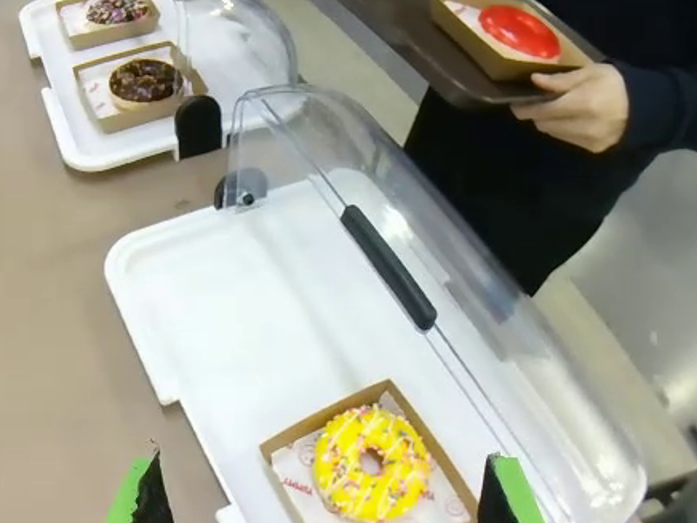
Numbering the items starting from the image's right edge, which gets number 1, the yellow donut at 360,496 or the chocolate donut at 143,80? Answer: The yellow donut
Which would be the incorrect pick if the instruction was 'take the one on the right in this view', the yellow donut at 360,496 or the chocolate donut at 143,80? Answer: The chocolate donut
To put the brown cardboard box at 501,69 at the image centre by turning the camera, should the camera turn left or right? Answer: Right
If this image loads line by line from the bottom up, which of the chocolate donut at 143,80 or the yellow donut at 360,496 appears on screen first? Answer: The yellow donut
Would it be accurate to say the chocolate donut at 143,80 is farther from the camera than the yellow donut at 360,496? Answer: Yes
